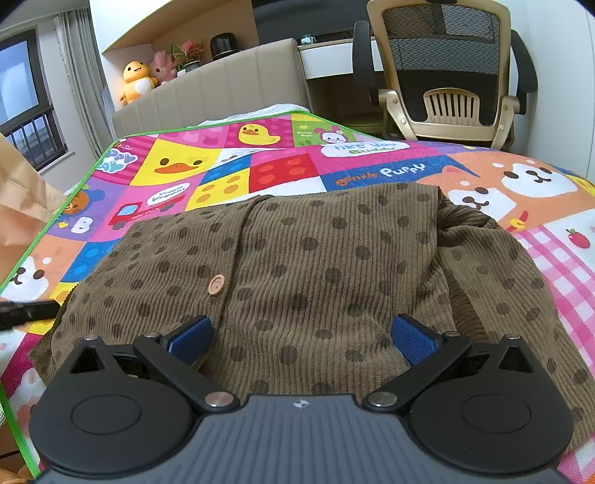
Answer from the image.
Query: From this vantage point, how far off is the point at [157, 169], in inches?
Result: 21.2 in.
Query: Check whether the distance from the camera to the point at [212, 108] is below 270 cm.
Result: yep
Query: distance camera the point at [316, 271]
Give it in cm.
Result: Looks like 16.7 cm.
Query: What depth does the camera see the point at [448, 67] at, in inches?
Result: About 25.4 in from the camera.
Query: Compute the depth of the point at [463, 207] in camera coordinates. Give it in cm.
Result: Looks like 20.6 cm.
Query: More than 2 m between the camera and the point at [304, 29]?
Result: nope
